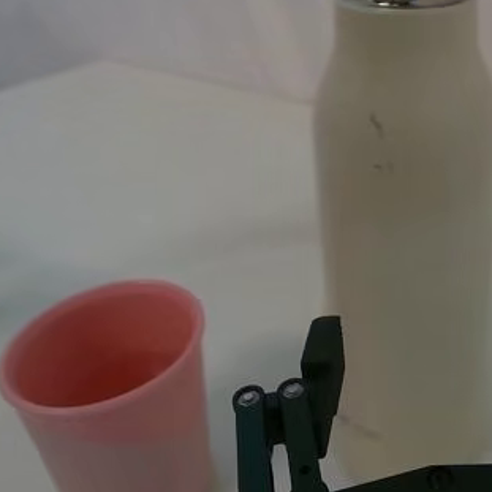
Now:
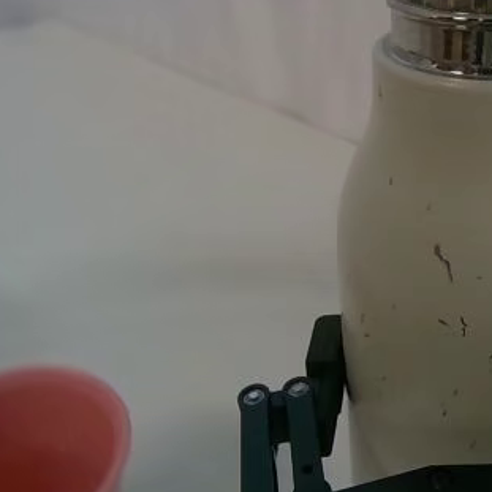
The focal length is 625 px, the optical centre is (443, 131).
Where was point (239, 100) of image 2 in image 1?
[265, 97]
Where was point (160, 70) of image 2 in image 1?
[190, 83]
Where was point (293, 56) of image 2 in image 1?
[306, 45]
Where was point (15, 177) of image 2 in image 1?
[77, 184]
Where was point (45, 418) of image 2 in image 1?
[133, 322]
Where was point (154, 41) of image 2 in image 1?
[180, 57]
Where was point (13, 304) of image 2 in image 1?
[93, 277]
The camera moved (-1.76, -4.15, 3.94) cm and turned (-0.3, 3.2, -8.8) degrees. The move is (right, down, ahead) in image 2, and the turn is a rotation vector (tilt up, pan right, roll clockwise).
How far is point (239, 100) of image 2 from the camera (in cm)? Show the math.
Same point in image 1: (265, 97)
Lens distortion: small
Corrected for the turn = (265, 97) rotated by (0.3, -3.2, 8.8) degrees = (234, 63)
Parallax in y = 63 - 100 = -37 px
Pixels from centre = 63 - 131 = -68 px
Depth = (focal length × move down - pixels from centre × move ahead) / parallax = (625 × (-4.15) - (-68) × 3.94) / (-37) = (-2593.75 - (-267.92)) / (-37) = -2325.83 / (-37) = 62.9 cm
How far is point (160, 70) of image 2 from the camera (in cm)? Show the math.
Same point in image 1: (190, 83)
Lens distortion: small
Corrected for the turn = (190, 83) rotated by (0.3, -3.2, 8.8) degrees = (159, 37)
Parallax in y = 37 - 70 = -33 px
Pixels from centre = 37 - 131 = -94 px
Depth = (focal length × move down - pixels from centre × move ahead) / parallax = (625 × (-4.15) - (-94) × 3.94) / (-33) = (-2593.75 - (-370.36)) / (-33) = -2223.39 / (-33) = 67.4 cm
